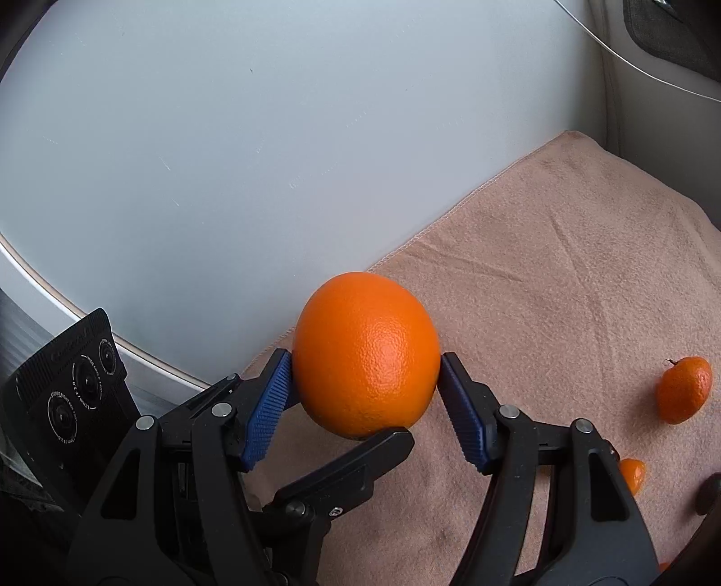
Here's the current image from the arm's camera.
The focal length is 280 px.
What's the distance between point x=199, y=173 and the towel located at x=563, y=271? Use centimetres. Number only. 23.0
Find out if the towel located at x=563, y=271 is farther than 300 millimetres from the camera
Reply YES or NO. NO
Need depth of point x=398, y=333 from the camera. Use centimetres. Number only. 9.4
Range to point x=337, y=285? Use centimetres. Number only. 11.0
